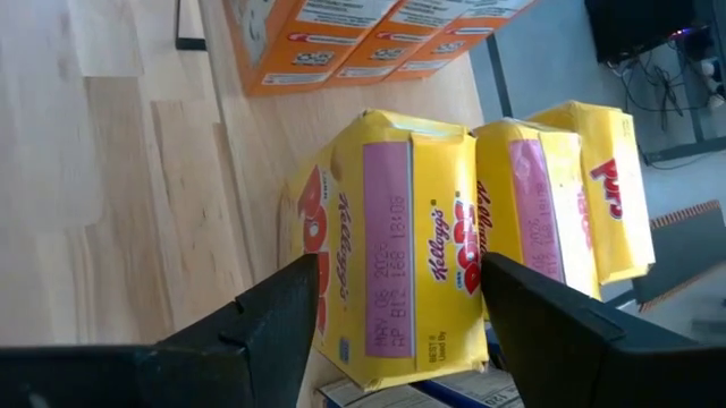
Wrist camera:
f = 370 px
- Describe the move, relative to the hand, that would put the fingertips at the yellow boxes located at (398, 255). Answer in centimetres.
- 0.3 cm left, 1.0 cm up and 1.2 cm back to reach the yellow boxes located at (398, 255).
